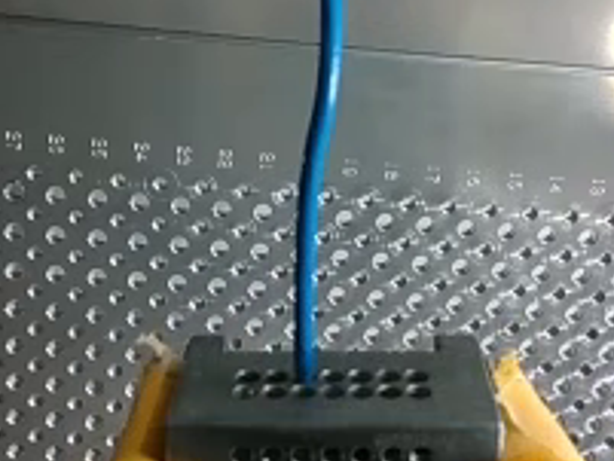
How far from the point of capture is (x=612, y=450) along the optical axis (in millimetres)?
482

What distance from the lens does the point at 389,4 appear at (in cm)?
42.0

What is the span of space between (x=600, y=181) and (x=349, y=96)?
0.419ft

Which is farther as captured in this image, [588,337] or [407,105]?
[588,337]

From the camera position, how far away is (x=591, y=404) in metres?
0.475

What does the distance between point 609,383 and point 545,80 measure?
16.1 centimetres

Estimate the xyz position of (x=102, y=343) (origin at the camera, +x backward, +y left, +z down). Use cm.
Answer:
(-46.7, 10.4, 5.8)

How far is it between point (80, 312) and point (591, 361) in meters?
0.261

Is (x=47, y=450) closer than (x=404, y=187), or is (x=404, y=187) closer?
(x=404, y=187)

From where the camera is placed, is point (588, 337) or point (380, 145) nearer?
point (380, 145)

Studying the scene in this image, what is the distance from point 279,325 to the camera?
46.5 cm

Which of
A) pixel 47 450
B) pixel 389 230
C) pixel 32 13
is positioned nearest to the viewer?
pixel 32 13

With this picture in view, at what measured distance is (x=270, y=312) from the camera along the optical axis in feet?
1.520

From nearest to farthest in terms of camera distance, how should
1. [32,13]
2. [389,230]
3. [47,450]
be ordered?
1. [32,13]
2. [389,230]
3. [47,450]

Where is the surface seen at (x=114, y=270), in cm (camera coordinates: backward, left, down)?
(-45.6, 9.5, 2.0)

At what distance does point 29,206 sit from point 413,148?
0.616ft

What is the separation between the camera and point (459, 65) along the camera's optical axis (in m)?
0.428

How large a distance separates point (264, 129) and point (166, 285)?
93 mm

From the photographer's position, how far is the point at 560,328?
46.3 centimetres

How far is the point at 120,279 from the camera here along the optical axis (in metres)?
0.457

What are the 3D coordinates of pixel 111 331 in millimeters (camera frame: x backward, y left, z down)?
(-466, 99, 51)

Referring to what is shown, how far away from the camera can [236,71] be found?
0.429 meters

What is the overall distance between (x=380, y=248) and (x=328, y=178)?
0.044 m
